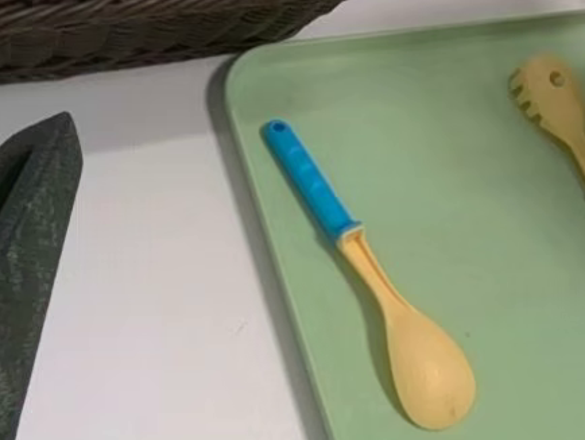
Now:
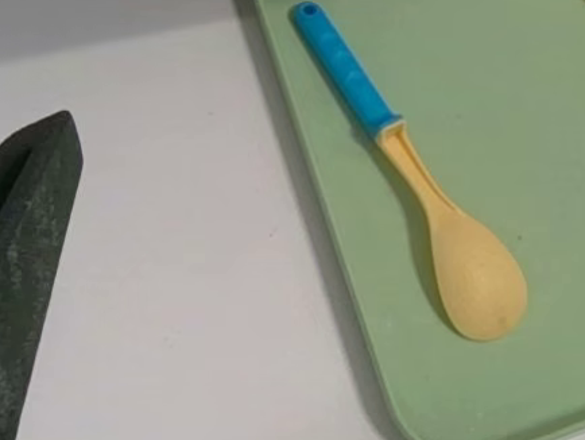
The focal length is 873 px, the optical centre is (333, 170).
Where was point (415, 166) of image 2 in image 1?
[373, 268]
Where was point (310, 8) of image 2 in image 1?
[279, 126]
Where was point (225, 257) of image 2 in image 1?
[197, 349]
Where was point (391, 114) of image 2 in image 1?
[351, 220]
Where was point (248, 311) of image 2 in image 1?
[217, 399]
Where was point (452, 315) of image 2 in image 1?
[406, 405]
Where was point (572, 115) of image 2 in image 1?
[516, 224]
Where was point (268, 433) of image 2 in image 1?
out of view
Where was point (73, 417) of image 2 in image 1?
out of view
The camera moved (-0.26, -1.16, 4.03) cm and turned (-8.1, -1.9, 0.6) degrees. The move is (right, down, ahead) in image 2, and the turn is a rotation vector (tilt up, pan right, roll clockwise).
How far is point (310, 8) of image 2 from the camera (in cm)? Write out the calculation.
Same point in image 1: (279, 126)
Lens distortion: small
With the camera's turn undone = (279, 126) rotated by (8.1, 1.9, -0.6) degrees = (306, 1)
Shift in y = 1 - 8 = -7 px, too small to triangulate
Depth ≈ 41.9 cm
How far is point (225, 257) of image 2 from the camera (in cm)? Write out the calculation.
Same point in image 1: (197, 349)
Lens distortion: small
With the camera's turn undone = (197, 349) rotated by (8.1, 1.9, -0.6) degrees = (230, 224)
Shift in y = 224 - 257 = -33 px
Pixels from centre = 224 - 170 = 54 px
Depth = (focal length * move down - pixels from centre * move ahead) / shift = (873 * (-1.16) - 54 * 4.03) / (-33) = (-1012.68 - 217.62) / (-33) = -1230.3 / (-33) = 37.3 cm
